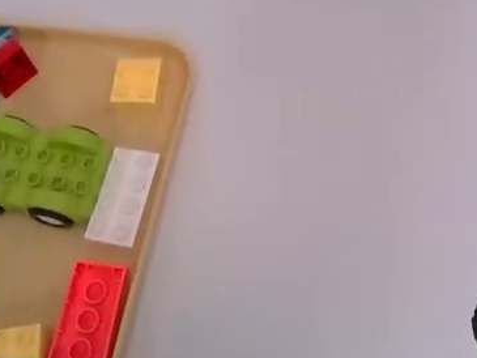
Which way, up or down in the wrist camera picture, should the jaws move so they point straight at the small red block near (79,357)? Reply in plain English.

Down, as the camera sees it.

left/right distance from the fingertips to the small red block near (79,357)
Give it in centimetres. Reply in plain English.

About 8.2 centimetres left, I think.

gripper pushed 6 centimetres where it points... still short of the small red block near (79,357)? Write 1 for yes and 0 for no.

1

